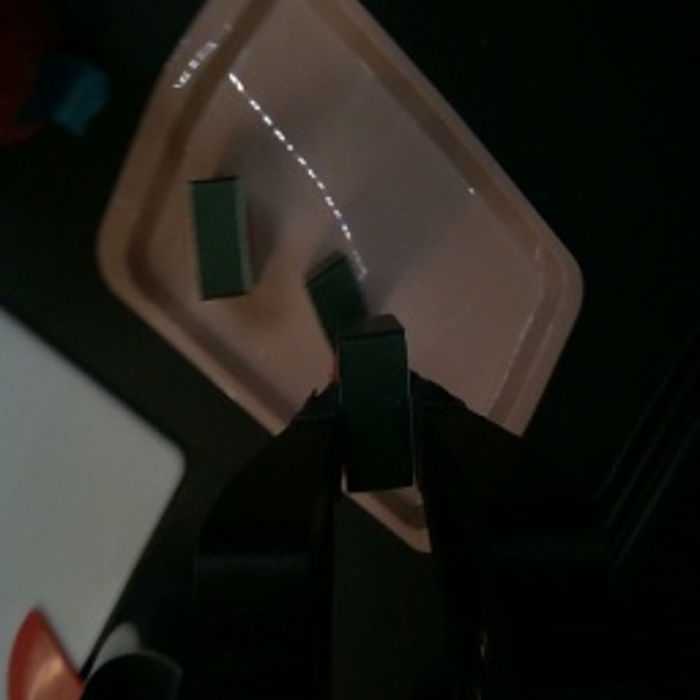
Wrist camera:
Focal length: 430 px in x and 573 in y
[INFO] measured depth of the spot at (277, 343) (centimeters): 21.7
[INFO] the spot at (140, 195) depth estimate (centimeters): 19.0
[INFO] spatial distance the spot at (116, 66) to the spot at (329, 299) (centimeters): 12.6
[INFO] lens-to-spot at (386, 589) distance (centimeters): 24.6
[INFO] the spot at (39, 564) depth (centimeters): 21.0
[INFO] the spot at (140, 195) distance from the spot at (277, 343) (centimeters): 8.0
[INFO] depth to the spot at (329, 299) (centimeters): 18.0
